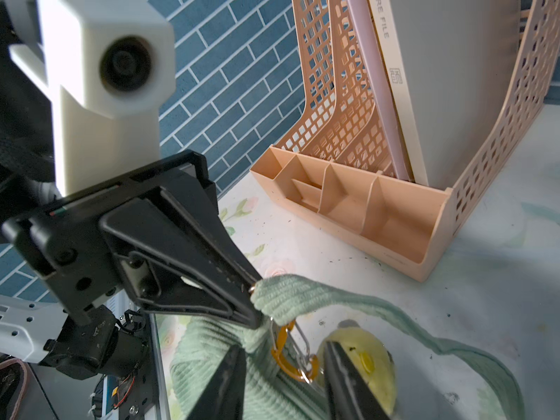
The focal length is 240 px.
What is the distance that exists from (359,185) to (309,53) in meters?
0.287

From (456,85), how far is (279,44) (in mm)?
522

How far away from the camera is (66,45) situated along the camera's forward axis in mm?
74

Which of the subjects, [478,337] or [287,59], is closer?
[478,337]

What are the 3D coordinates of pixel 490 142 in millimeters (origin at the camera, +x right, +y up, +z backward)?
(235, 70, -268)

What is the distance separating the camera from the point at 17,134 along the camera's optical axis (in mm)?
134

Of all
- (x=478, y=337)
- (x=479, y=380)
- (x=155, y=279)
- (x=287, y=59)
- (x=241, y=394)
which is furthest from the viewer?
(x=287, y=59)

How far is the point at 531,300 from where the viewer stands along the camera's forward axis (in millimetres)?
240

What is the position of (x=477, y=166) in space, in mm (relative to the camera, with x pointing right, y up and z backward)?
(223, 46, -271)

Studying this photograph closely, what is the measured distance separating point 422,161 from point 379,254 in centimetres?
12.6

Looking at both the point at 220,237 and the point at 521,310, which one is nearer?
the point at 220,237

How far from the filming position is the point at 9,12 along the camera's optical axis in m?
0.097

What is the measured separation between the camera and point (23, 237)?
101 mm

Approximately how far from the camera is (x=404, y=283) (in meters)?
0.303

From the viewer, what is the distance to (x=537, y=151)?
1.074 ft

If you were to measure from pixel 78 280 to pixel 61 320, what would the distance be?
31.7cm

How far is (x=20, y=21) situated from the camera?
9.7cm

